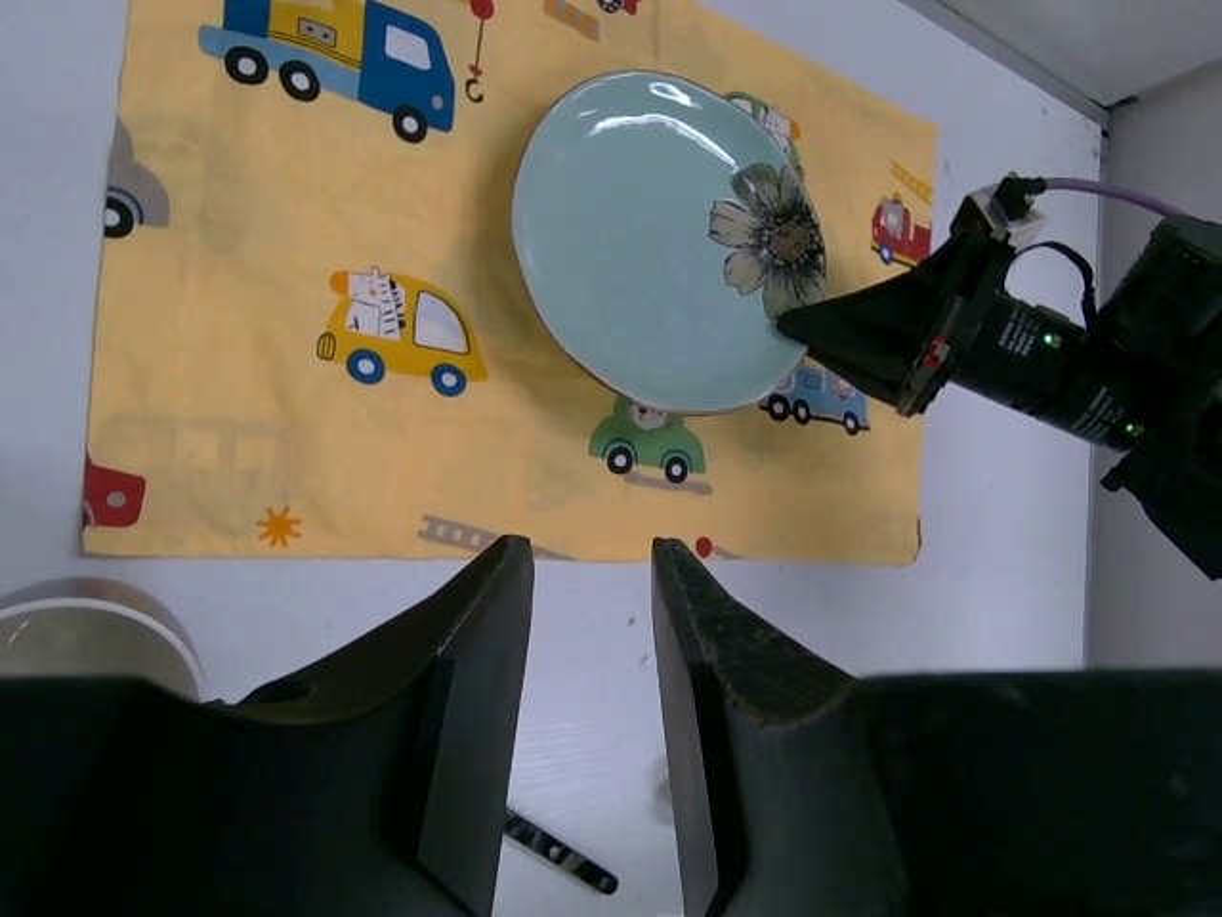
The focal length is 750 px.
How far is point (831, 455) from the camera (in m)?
0.558
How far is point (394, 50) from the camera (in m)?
0.379
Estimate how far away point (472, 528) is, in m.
0.407
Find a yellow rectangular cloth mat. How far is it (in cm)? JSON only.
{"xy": [249, 440], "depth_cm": 34.7}
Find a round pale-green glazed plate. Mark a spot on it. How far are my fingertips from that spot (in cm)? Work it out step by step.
Where the fingertips would meet: at (587, 550), depth ≈ 14.9 cm
Round pale-green glazed plate: at (621, 230), depth ≈ 42.5 cm
Ahead = object depth - fingertip depth = 42.5 - 14.9 = 27.6 cm
Right of the fingertips ≈ 0.9 cm
Down from the fingertips ≈ -15.2 cm
Distance = sqrt(ahead^2 + right^2 + down^2) = sqrt(27.6^2 + 0.9^2 + (-15.2)^2) = 31.5 cm
